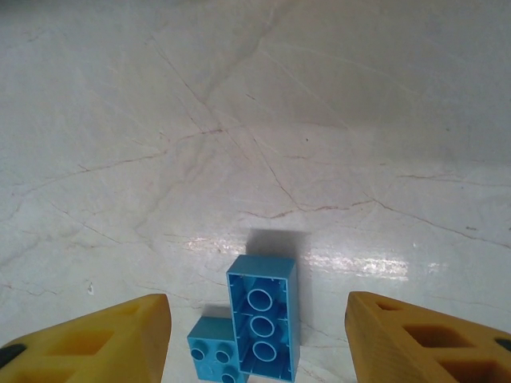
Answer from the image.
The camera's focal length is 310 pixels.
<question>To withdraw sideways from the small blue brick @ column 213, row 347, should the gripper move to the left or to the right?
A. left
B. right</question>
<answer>B. right</answer>
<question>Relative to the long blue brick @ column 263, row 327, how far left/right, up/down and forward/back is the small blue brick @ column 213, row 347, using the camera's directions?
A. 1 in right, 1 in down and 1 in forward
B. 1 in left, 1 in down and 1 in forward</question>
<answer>B. 1 in left, 1 in down and 1 in forward</answer>
